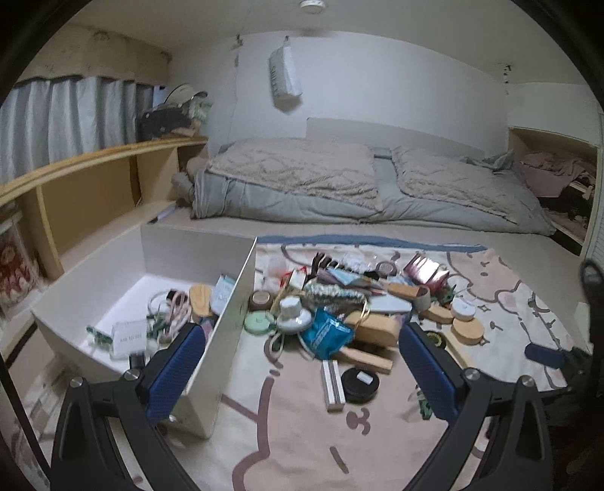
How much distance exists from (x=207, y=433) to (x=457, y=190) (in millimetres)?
1124

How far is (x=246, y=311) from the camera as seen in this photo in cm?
37.8

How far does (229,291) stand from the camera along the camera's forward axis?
401mm

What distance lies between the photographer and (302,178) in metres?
0.84

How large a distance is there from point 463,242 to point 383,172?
1.669 feet

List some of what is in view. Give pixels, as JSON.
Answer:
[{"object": "box", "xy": [230, 324]}]

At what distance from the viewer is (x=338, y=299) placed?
1.054 feet

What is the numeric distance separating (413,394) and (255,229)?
0.65 m

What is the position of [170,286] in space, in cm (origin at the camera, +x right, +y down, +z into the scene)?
(-26.2, 5.8, 41.6)

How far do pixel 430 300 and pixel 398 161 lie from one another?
85.8cm

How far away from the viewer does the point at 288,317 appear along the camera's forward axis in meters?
0.31

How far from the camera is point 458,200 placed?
816 millimetres

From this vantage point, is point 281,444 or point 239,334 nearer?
point 281,444

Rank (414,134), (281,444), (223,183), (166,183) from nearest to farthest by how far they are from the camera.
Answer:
(281,444)
(223,183)
(166,183)
(414,134)

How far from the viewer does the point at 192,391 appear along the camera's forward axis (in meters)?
0.14

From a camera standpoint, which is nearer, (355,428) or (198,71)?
(355,428)

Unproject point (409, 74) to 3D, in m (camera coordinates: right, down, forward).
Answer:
(0.615, -1.033, 0.886)

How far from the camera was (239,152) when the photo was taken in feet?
2.83
